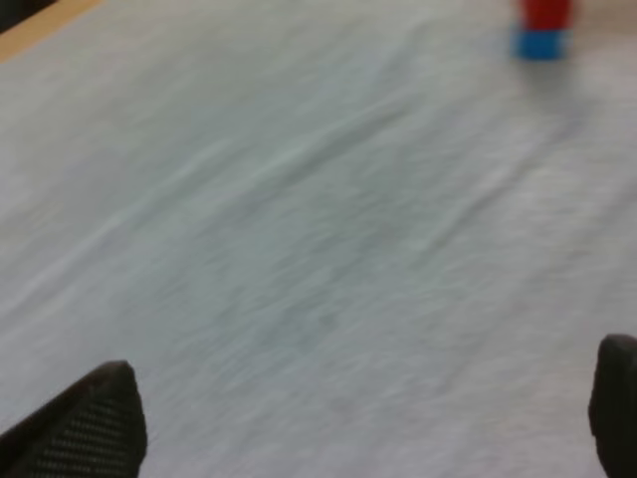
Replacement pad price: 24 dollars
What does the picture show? A blurry close view of a wrinkled, pale grey cloth-like surface, with dark ridged gripper fingers in the lower corners and a red and blue object at the top right.
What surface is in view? A wrinkled, pale grey cloth-like covering
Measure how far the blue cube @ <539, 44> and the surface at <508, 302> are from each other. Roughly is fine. Straight-line distance, the blue cube @ <539, 44> to the surface at <508, 302>: 10 in.
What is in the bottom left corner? It's a dark, ridged gripper finger.
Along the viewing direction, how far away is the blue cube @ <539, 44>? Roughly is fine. Judging by eye, the blue cube @ <539, 44> is 21 in from the camera.
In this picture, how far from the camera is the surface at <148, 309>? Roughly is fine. From the lens, the surface at <148, 309> is about 17 in away.
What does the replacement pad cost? The replacement pad costs 24 dollars.
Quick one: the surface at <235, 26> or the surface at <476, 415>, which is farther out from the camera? As for the surface at <476, 415> and the surface at <235, 26>, the farther away is the surface at <235, 26>.
